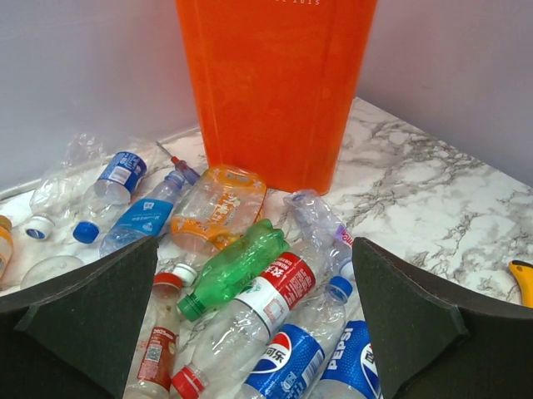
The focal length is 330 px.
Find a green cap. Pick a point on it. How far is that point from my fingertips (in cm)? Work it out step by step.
Where the fingertips would meet: pixel (254, 244), depth ≈ 14.9 cm
Green cap: pixel (189, 305), depth ≈ 39.1 cm
Ahead = object depth − fingertip depth = 39.1 − 14.9 = 24.2 cm
Right of the fingertips ≈ -8.9 cm
Down from the fingertips ≈ 10.4 cm
Straight-line distance = √(ahead² + right² + down²) = √(24.2² + (-8.9)² + 10.4²) = 27.8 cm
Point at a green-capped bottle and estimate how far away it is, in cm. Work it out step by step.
Pixel: (239, 263)
Edges: (183, 313), (277, 228)
Size in the image = √((277 − 183)² + (313 − 228)²) = 127 px
Physical size ≈ 15.6 cm
Depth = focal length × physical size ÷ size in the image = 330 × 15.6 ÷ 127 = 40.5 cm
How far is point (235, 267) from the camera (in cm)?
40.4
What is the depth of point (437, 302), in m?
0.076
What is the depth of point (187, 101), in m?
0.687
